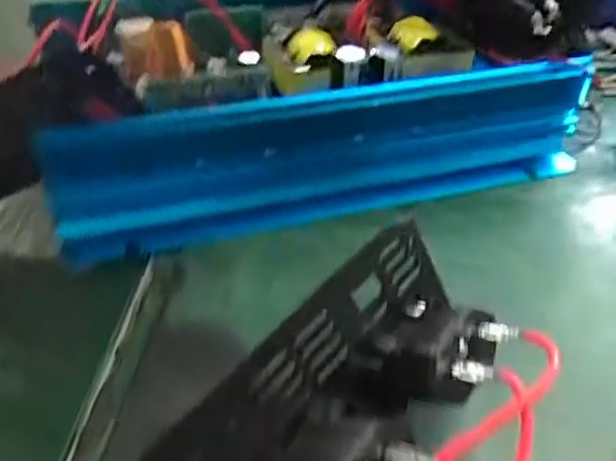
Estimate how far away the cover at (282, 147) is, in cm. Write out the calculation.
Edge pixels: (46, 187), (578, 107)
Physical size ≈ 24.7 cm
Apparent size = √((578 - 46)² + (187 - 107)²) = 538 px
Focal length ≈ 640 px
Depth = focal length × physical size / apparent size = 640 × 24.7 / 538 = 29.4 cm
